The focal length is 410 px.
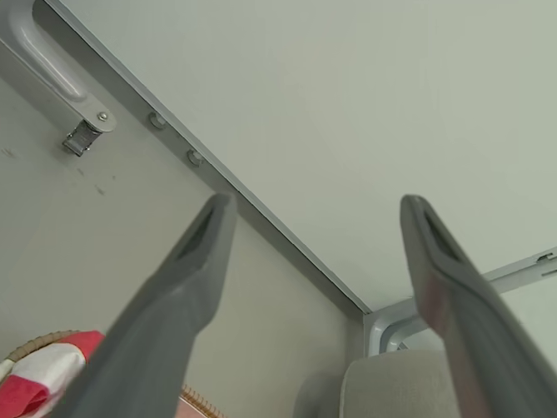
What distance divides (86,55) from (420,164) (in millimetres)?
628

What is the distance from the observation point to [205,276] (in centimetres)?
8.6

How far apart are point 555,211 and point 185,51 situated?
726 millimetres

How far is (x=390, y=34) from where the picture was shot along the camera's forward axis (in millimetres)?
574

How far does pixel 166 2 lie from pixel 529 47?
0.545 metres

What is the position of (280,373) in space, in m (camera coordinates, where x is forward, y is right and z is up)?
(0.785, 0.007, -0.311)

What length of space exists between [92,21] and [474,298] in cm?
73.3

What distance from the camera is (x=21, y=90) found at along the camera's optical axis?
613mm

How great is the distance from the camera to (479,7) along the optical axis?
52.7cm

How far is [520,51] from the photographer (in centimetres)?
55.4

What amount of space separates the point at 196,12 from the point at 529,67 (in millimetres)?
511

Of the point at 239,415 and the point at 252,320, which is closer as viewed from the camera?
the point at 239,415

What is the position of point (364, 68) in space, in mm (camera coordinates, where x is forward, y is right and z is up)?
(615, 136, 222)

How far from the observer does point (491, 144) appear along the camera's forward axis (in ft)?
2.163

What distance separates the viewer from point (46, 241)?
557mm

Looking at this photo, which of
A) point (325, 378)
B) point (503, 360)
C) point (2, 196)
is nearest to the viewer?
point (503, 360)

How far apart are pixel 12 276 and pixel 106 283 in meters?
0.120

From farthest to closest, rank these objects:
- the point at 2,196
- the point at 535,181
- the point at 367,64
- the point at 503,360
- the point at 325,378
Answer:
the point at 325,378, the point at 535,181, the point at 367,64, the point at 2,196, the point at 503,360

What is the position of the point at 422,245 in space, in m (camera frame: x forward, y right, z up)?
(0.086, 0.031, -0.008)

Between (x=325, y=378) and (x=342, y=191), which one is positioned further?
(x=325, y=378)

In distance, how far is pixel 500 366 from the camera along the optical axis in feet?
0.203

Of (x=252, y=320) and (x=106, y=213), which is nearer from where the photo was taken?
(x=106, y=213)

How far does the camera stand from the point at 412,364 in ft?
2.182
